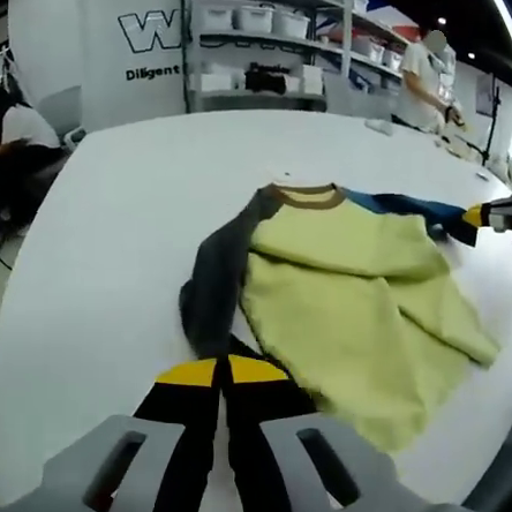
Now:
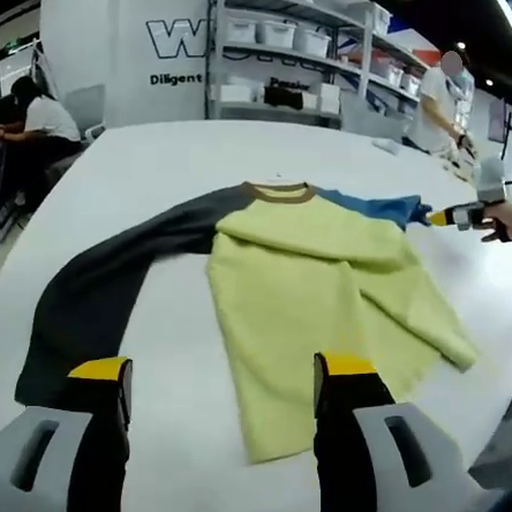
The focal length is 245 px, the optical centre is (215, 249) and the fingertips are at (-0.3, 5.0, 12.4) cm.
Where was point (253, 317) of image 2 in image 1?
[302, 353]
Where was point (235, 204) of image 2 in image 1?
[262, 212]
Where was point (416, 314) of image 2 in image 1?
[448, 323]
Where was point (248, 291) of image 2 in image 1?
[291, 320]
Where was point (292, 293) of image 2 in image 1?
[336, 321]
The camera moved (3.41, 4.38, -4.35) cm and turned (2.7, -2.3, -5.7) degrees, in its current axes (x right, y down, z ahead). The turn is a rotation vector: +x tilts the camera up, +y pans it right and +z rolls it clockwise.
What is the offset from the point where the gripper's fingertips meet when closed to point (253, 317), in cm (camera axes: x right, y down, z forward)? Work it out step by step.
In image 1: (302, 353)
Lens distortion: too large to triangulate
Depth ≈ 22.0 cm
Right of the camera ≈ 3.5 cm
Down from the camera ≈ 6.3 cm
Offset = (right, down, depth) − fingertips = (3.5, 6.3, 22.0) − (-0.3, 5.0, 12.4) = (3.8, 1.3, 9.6) cm
Would closing now pinch that exact spot? no
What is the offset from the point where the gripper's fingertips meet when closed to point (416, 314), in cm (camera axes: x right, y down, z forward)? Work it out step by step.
In image 1: (448, 323)
Lens distortion: too large to triangulate
Depth ≈ 20.8 cm
Right of the camera ≈ 23.7 cm
Down from the camera ≈ 7.6 cm
Offset = (right, down, depth) − fingertips = (23.7, 7.6, 20.8) − (-0.3, 5.0, 12.4) = (24.0, 2.6, 8.4) cm
Would closing now pinch that exact spot? no
